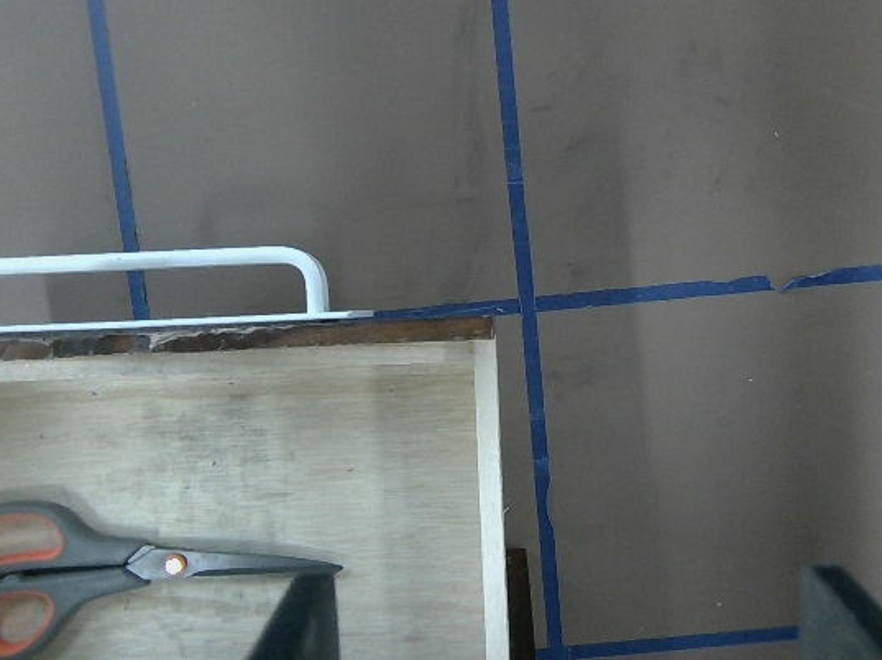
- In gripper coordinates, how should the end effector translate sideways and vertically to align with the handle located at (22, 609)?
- 25.1cm left, 11.1cm down.
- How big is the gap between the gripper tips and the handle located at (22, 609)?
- 34.2cm.
